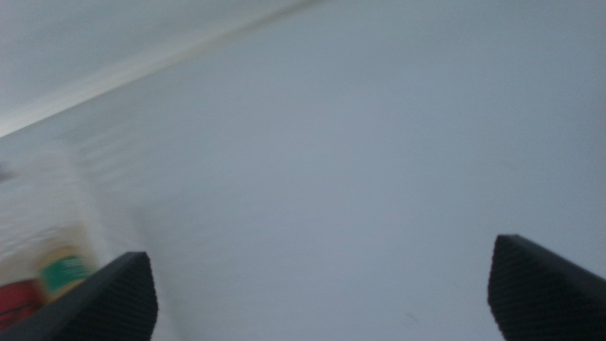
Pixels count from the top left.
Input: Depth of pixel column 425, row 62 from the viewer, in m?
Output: approx. 0.521 meters
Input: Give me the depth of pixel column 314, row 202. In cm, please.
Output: approx. 48.1 centimeters
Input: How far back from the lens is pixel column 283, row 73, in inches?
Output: approx. 21.0 inches
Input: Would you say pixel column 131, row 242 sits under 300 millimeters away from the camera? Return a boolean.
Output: false
